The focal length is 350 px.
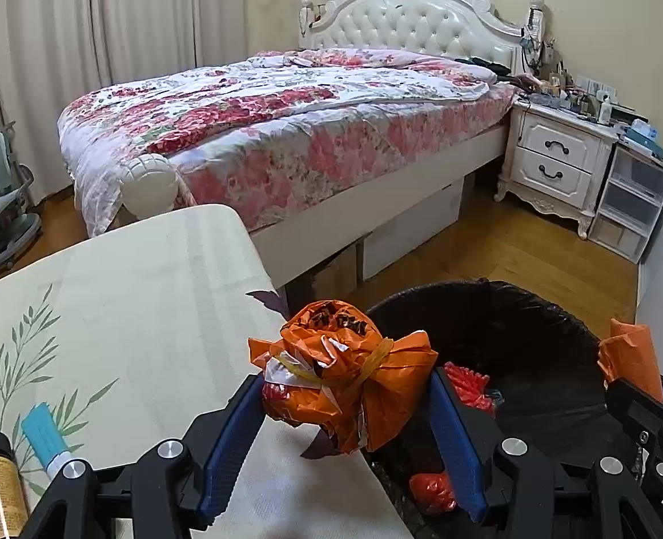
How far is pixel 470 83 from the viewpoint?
1211mm

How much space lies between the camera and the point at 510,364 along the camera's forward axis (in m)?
0.324

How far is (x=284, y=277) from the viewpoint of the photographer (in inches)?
32.02

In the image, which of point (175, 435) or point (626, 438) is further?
point (626, 438)

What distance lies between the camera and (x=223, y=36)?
2.480 metres

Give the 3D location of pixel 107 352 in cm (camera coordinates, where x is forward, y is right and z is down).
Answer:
(17.6, -13.6, 4.7)

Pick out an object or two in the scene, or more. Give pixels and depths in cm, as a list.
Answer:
- table [112,298]: 21.5 cm

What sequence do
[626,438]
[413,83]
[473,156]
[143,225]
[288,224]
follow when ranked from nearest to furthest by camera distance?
[626,438] < [143,225] < [288,224] < [413,83] < [473,156]

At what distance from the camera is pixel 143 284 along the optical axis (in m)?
0.227

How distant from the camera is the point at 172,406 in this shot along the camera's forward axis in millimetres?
151

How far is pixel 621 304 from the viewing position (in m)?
1.036

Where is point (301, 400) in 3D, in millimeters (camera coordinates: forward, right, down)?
(102, -9, 40)

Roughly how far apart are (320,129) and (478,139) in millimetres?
892

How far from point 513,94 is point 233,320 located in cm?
169.6

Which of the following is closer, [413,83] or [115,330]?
[115,330]

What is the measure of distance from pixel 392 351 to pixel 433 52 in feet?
7.455

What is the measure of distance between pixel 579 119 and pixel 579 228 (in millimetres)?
535

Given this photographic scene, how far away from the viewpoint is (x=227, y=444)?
76mm
